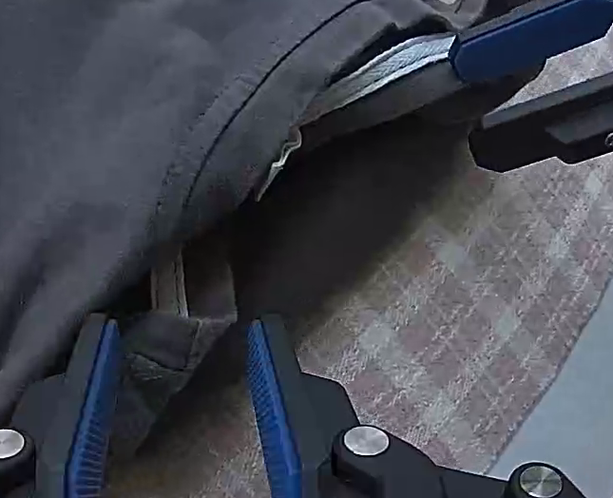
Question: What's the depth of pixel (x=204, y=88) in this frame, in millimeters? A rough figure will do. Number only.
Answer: 151

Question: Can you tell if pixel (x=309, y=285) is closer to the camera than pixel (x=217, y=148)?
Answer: nope

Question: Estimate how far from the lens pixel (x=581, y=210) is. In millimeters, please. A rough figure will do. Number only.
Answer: 264

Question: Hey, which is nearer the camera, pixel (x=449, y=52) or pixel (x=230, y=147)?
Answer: pixel (x=230, y=147)

